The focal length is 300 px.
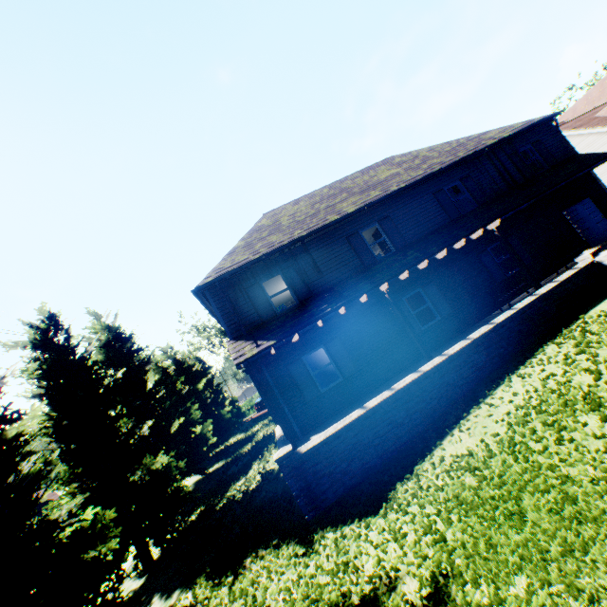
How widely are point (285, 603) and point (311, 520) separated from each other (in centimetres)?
174

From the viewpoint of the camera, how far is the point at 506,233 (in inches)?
569

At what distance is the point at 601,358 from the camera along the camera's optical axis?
211 inches

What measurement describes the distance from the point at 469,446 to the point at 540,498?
1.79 metres

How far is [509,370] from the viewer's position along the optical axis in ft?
22.9

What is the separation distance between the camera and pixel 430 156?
57.2ft

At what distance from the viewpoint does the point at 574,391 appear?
16.0 feet

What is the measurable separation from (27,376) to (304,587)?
1246 cm

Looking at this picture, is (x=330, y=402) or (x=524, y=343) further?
(x=330, y=402)

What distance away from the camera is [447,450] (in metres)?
5.79

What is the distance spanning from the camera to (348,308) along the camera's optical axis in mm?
11102

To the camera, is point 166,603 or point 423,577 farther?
point 166,603

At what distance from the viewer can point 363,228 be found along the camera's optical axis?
44.9 feet

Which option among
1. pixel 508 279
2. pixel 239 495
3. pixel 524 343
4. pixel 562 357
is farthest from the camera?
pixel 508 279

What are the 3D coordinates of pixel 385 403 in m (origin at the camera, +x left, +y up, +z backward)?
(-1.88, -2.29, -6.94)

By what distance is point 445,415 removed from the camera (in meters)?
6.85

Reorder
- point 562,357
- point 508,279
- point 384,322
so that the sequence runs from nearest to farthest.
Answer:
point 562,357 → point 384,322 → point 508,279

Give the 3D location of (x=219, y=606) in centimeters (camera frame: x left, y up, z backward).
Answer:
(169, -608, -609)

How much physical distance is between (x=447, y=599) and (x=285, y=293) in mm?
17323

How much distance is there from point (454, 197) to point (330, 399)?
11.4 m

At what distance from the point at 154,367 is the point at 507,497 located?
23.5m

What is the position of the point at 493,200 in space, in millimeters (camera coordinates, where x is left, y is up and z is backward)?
(-9173, 4964, -14641)

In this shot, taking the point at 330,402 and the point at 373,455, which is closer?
the point at 373,455
